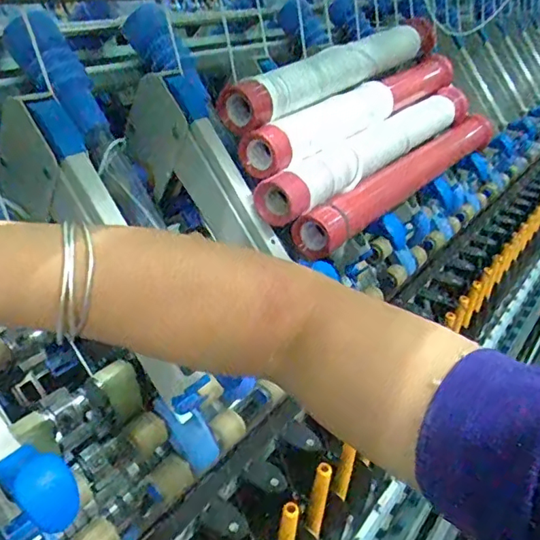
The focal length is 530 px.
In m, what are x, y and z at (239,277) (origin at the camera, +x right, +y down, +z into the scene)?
(-0.017, 0.004, 0.292)

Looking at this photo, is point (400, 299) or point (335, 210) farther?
point (400, 299)

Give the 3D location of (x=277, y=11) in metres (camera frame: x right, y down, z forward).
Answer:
(0.012, -0.396, 0.817)

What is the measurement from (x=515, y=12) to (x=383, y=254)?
776 millimetres

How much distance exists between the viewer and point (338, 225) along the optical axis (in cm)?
49.7

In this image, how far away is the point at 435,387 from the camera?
9.89 inches

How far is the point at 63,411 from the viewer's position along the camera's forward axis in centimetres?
41.1

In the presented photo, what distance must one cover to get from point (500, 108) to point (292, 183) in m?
0.719

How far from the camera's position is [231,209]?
503 mm

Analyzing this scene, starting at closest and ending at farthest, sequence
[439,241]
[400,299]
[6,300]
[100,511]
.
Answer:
[6,300] → [100,511] → [439,241] → [400,299]

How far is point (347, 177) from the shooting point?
0.545 m

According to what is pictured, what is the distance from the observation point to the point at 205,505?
1.873ft

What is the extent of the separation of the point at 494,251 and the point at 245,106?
2.632ft

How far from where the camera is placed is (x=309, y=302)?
0.293m

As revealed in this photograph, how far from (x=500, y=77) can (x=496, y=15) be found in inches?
7.13

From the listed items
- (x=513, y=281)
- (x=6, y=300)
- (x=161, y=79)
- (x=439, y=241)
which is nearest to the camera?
(x=6, y=300)

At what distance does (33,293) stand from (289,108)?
344 mm

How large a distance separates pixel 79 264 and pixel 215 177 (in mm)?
245

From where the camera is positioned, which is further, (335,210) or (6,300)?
(335,210)

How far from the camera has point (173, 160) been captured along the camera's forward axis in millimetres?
525

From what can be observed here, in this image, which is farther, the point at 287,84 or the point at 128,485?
the point at 287,84

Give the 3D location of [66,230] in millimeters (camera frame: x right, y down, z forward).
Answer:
(-108, -21, 284)

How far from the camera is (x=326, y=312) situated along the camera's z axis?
292 mm
